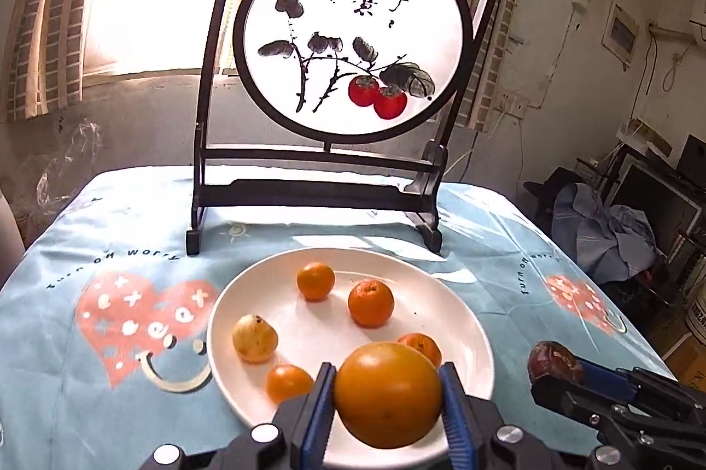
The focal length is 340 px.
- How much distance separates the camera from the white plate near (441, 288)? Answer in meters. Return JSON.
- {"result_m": 0.371}
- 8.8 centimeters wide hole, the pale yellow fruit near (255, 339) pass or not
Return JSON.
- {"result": true}
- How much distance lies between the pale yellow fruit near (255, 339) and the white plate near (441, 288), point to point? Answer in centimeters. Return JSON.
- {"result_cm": 20.8}
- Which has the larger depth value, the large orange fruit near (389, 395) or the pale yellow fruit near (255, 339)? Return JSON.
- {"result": "pale yellow fruit"}
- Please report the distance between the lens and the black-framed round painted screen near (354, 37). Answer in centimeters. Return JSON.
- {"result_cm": 33.1}
